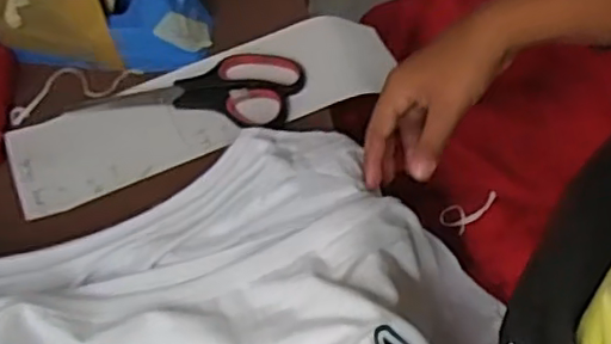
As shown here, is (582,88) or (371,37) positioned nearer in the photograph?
(371,37)

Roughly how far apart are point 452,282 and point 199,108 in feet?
0.972

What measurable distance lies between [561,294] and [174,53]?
0.349m

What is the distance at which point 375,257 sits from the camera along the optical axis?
18.81 inches

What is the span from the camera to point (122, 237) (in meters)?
0.488

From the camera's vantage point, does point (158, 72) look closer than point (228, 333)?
No

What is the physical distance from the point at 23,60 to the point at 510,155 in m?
0.475

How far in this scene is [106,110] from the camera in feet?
1.892

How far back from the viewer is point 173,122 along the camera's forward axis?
1.851 feet

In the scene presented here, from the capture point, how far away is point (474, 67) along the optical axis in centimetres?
47.1

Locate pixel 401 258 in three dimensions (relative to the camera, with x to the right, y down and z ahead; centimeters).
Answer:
(6.9, 6.2, 50.7)

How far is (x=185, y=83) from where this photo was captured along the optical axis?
57.2 cm

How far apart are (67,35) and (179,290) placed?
0.734ft

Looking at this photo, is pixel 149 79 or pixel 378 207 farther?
pixel 149 79

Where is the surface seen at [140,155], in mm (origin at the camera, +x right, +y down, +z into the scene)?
(-120, -11, 557)

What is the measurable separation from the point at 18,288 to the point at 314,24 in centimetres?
29.1

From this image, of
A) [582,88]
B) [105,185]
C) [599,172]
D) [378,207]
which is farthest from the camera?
[582,88]

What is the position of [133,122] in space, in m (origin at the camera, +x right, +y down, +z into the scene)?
(-0.128, -0.036, 0.571)

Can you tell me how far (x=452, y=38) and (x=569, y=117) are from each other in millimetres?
347

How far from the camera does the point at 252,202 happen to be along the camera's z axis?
489mm

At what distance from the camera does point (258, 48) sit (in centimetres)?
58.4

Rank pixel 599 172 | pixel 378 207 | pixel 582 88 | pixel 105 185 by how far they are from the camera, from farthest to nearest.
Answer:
pixel 582 88, pixel 105 185, pixel 378 207, pixel 599 172

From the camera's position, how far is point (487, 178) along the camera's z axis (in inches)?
30.15
